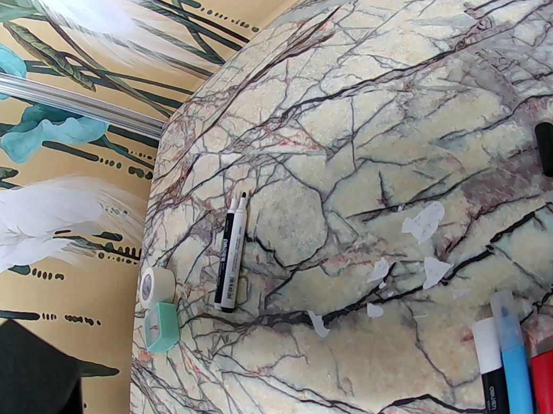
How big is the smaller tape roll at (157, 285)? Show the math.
Real size ≈ 5.4 cm
Edge pixels: (157, 267), (157, 302)
Size in pixels = 302 - 267 = 35 px
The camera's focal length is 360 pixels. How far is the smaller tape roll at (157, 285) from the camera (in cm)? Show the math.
Distance = focal length × real size / size in pixels = 360 × 5.4 / 35 = 55.5 cm
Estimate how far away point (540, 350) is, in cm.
14.4
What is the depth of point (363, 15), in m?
0.314
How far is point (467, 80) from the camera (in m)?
0.211
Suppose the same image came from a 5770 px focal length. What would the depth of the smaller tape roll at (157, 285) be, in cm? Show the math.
Distance = focal length × real size / size in pixels = 5770 × 5.4 / 35 = 890.2 cm
